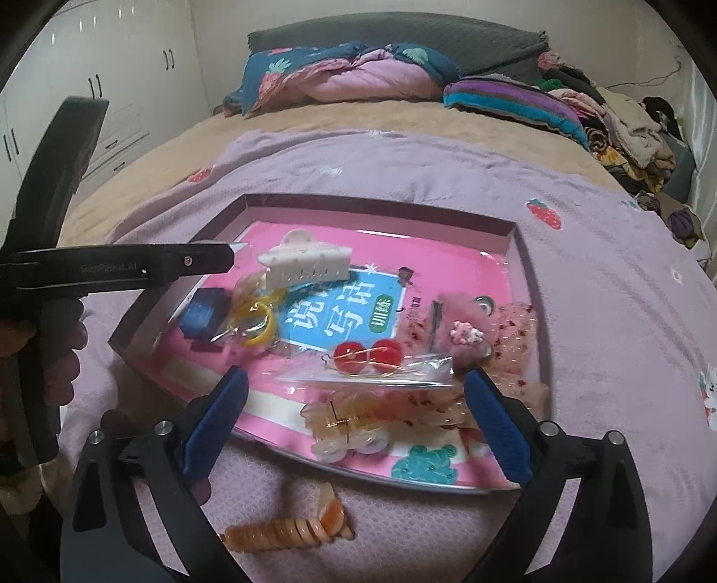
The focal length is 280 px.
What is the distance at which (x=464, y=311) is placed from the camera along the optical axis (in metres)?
0.134

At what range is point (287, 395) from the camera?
0.165 m

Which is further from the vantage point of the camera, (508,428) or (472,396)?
(472,396)

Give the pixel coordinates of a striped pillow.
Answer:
(511,105)

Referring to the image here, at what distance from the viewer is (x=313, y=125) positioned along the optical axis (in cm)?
68.0

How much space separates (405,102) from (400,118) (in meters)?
0.398

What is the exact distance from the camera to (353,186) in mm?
344

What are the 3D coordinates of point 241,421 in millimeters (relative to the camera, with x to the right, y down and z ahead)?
(-73, 81, 151)

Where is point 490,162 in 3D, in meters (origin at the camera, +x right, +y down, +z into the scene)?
(0.241, -0.237, 0.410)

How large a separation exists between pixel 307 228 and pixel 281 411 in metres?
0.199

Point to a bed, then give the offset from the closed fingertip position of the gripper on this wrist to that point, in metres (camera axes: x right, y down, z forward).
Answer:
[187,133], offset (-0.856, -0.852, 0.897)

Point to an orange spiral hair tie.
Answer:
(286, 531)

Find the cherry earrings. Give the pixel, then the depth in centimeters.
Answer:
(370, 354), 14.0 centimeters

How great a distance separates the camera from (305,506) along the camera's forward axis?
0.118 meters

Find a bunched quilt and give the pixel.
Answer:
[349,74]

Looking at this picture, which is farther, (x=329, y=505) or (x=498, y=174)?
(x=498, y=174)

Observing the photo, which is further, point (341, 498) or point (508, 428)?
point (341, 498)

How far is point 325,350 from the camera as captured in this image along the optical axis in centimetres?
18.7

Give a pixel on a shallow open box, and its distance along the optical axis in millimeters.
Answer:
(511, 232), 232 millimeters

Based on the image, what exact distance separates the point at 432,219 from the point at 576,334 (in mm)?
172

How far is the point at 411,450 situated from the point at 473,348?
6.8 centimetres

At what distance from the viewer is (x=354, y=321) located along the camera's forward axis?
0.661 ft

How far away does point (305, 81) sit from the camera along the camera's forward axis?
892 mm
